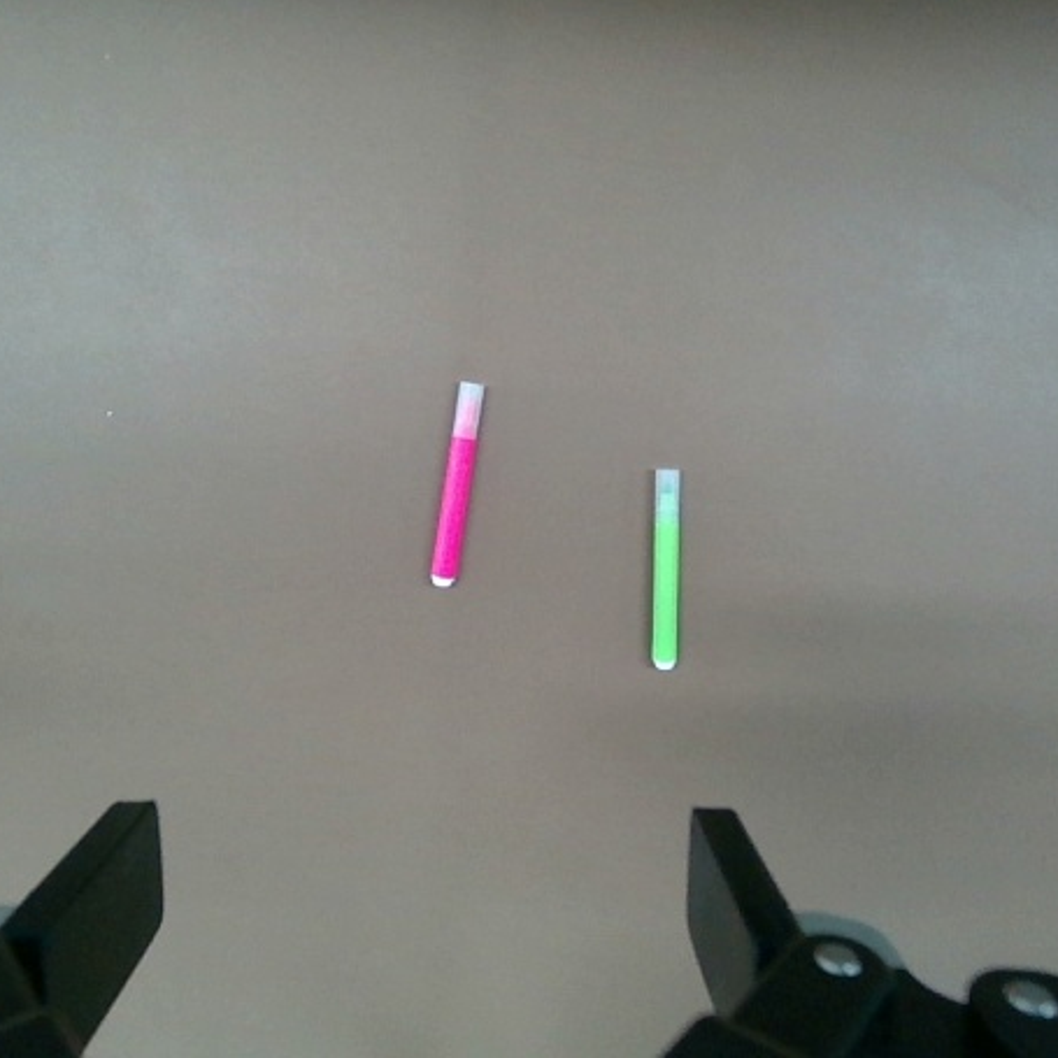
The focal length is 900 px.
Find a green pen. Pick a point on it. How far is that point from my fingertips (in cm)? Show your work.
Where the fingertips would meet: at (434, 831), depth ≈ 16.4 cm
Green pen: at (666, 477), depth ≈ 58.5 cm
Ahead = object depth - fingertip depth = 58.5 - 16.4 = 42.1 cm
Right of the fingertips ≈ 12.2 cm
Down from the fingertips ≈ -7.6 cm
Straight-line distance = sqrt(ahead^2 + right^2 + down^2) = sqrt(42.1^2 + 12.2^2 + (-7.6)^2) = 44.5 cm
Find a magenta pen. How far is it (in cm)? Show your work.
Location: (470, 394)
Edge pixels: (442, 587), (471, 384)
Apparent size = sqrt((471 - 442)^2 + (587 - 384)^2) = 205 px
Real size ≈ 13.3 cm
Depth = focal length * real size / apparent size = 900 * 13.3 / 205 = 58.4 cm
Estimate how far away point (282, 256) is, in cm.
57.3
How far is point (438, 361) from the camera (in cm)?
58.0
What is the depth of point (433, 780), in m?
0.609
